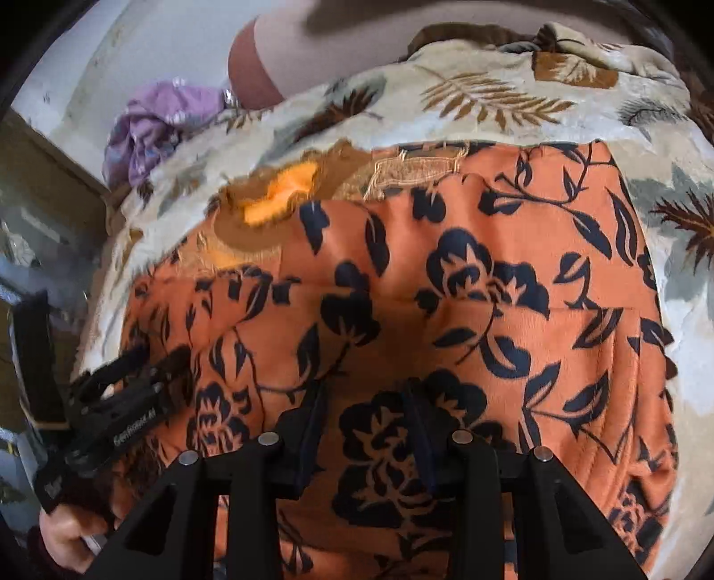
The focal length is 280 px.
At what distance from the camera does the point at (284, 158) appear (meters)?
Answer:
0.237 meters
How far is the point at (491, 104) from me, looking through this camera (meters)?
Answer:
0.169 meters
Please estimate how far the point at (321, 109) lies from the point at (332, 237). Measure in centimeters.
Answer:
24.8 centimeters
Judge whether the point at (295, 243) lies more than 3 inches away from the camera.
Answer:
yes
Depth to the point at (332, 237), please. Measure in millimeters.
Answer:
118 millimeters
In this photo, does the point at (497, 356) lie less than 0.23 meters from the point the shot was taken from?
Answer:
yes
